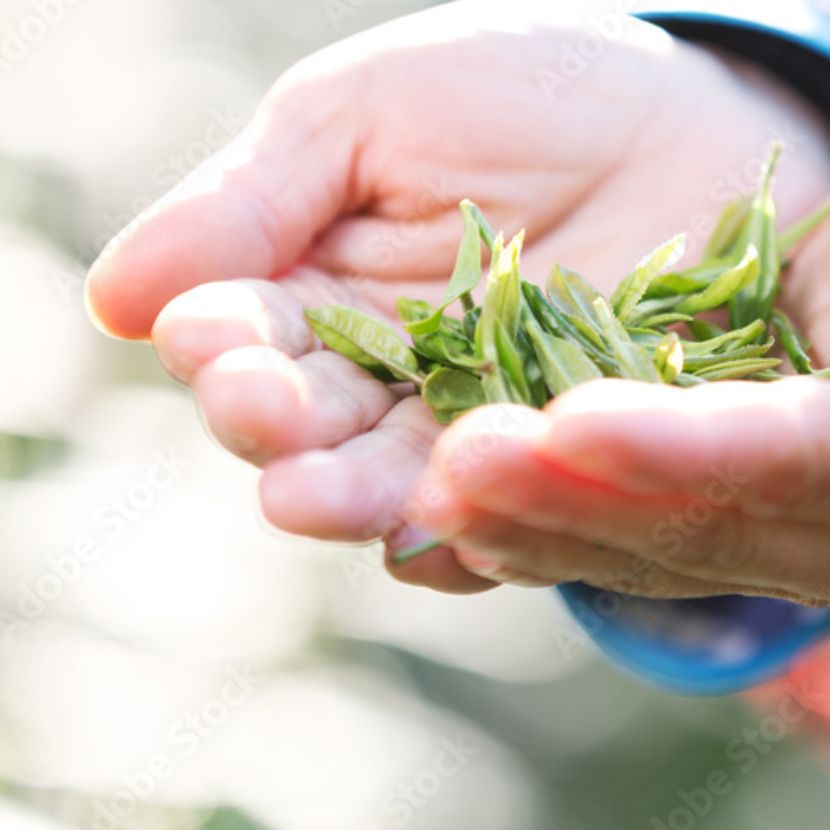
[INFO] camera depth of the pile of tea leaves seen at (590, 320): 28.8 centimetres
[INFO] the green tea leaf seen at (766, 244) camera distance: 30.5 centimetres
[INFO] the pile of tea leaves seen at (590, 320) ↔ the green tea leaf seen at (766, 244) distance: 3.8 centimetres
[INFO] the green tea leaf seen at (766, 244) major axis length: 3.2 centimetres
